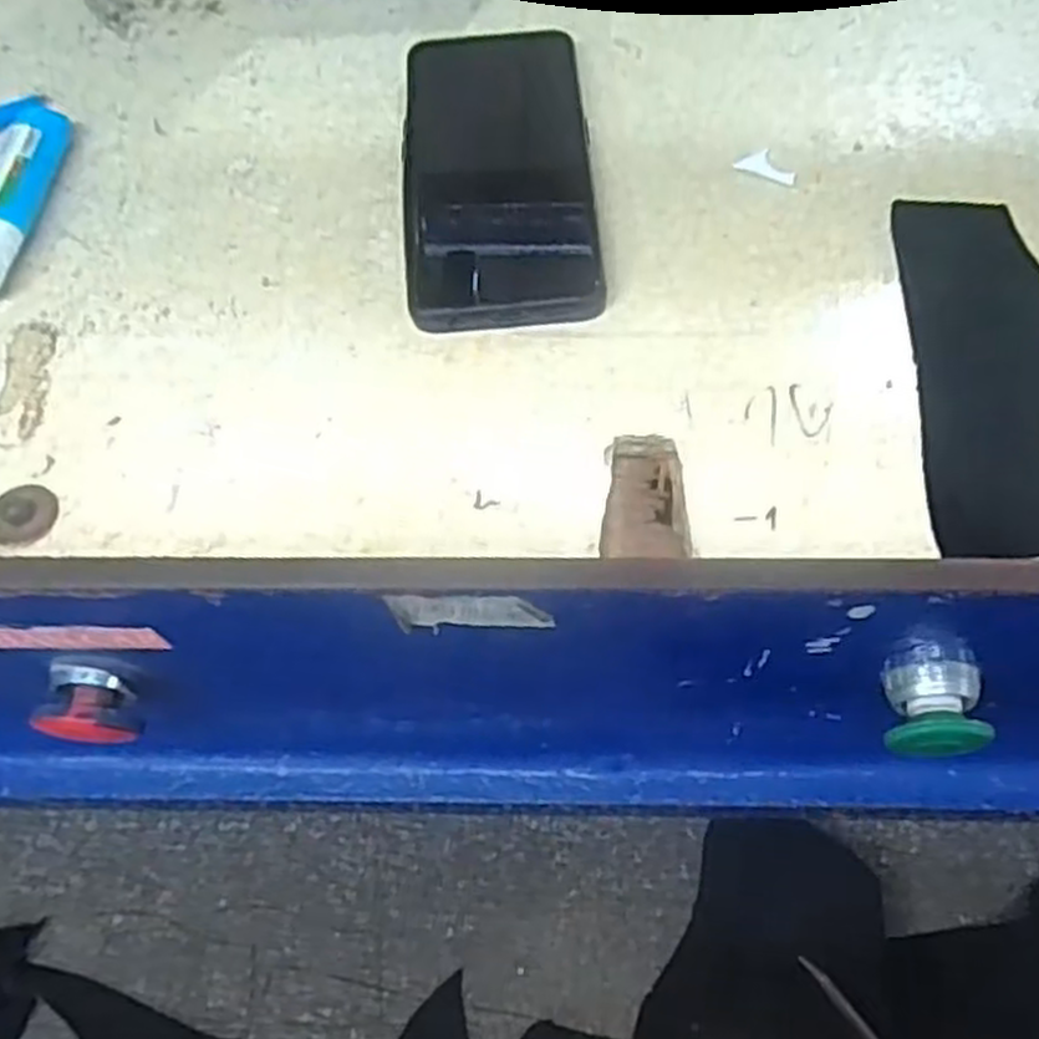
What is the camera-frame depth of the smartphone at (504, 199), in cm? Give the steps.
Edge pixels: (503, 34), (503, 329)
True span parallel to the image plane: about 12.3 cm
Apparent span = 329 - 34 = 295 px
Focal length: about 960 px
Depth = focal length * true span / apparent span = 960 * 12.3 / 295 = 40.0 cm
